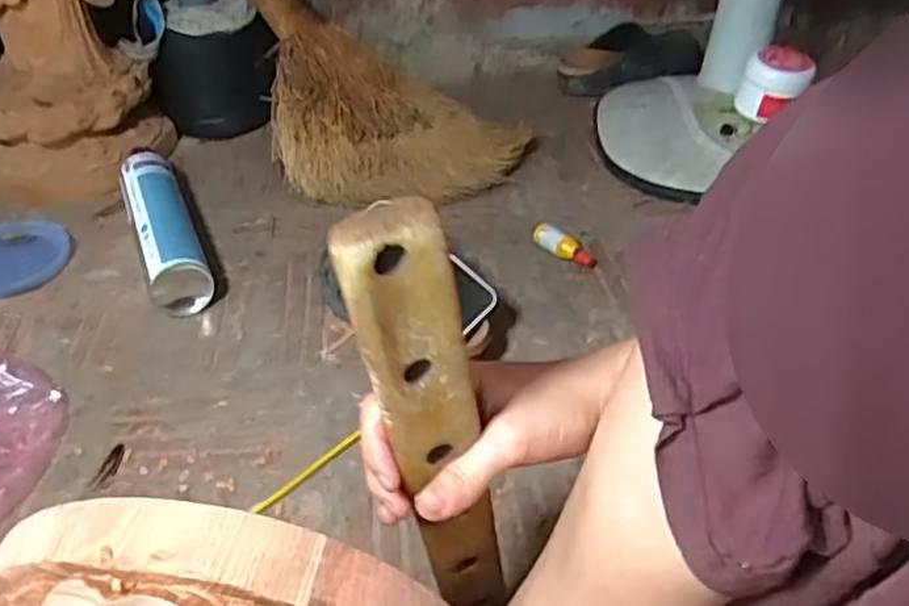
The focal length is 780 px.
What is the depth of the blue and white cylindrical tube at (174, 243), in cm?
87.3
